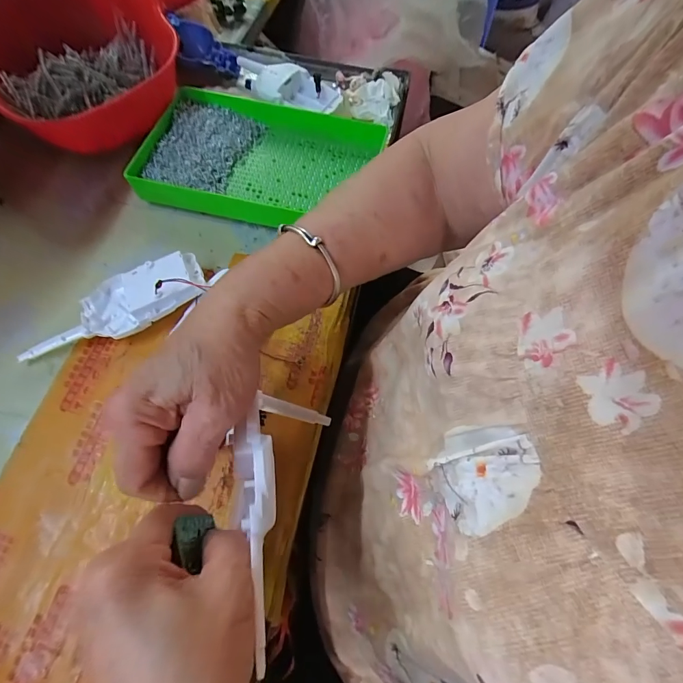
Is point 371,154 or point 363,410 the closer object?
point 363,410

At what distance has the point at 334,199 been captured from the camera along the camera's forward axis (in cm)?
27.6

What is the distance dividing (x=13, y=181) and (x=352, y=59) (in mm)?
781

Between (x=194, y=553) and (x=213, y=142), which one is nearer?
(x=194, y=553)

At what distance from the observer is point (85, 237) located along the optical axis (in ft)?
1.28

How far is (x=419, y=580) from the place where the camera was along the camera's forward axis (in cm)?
22.8

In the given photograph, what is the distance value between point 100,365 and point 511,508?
13.08 inches

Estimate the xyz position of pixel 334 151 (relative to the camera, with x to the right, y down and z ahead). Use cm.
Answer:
(-0.8, -21.7, 43.7)

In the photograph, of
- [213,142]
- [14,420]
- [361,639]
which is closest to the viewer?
[361,639]

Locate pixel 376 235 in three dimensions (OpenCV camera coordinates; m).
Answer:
(0.025, -0.077, 0.277)

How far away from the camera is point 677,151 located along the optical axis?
14.6cm

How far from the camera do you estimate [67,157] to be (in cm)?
39.8

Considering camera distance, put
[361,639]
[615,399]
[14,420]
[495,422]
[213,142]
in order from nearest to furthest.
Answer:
1. [615,399]
2. [495,422]
3. [361,639]
4. [14,420]
5. [213,142]

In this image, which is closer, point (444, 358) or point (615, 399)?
point (615, 399)

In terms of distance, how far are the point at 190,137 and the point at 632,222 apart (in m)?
0.42

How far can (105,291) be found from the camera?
0.35m

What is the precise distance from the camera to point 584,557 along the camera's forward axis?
0.14 m

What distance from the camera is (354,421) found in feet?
1.07

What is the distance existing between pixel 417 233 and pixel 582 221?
0.14 metres

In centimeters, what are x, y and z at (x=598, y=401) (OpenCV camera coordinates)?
(10.4, 2.4, 15.6)

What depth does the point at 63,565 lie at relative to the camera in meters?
0.27

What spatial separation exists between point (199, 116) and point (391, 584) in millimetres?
484
